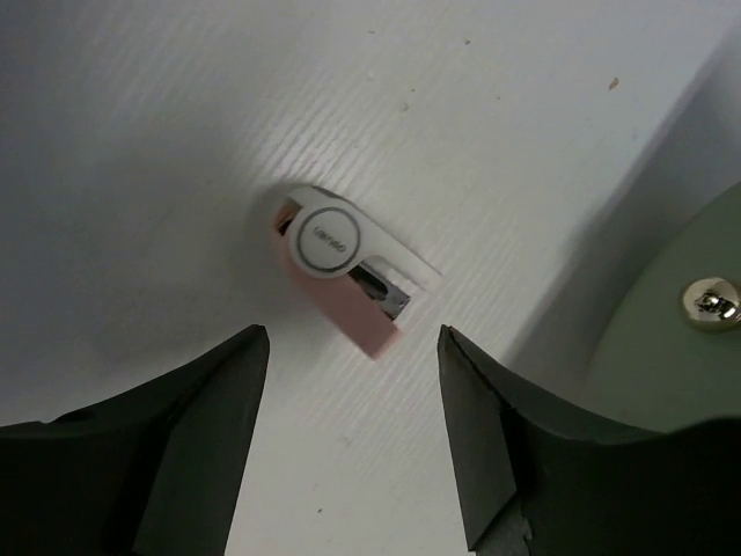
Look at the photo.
the shiny knob from gripper fingertips = 142 mm
